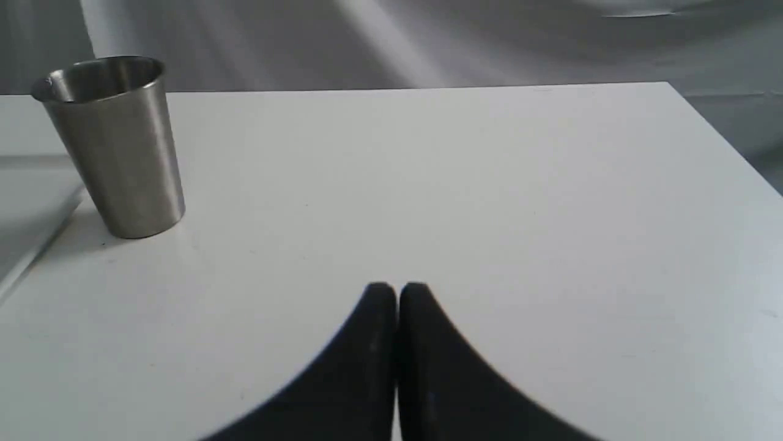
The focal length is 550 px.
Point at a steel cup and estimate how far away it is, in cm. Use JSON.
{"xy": [116, 144], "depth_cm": 38.1}
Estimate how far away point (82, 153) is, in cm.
38.4
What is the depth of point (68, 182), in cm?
49.6
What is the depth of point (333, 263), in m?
0.405
